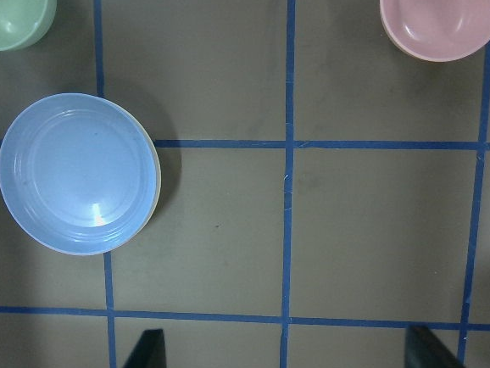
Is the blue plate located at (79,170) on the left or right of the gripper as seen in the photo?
left

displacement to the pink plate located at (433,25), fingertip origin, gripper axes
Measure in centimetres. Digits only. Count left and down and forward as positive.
-20.1, -22.3, 33.4

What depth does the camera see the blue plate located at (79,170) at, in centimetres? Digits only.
52.5

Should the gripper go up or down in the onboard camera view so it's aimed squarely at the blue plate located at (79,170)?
up

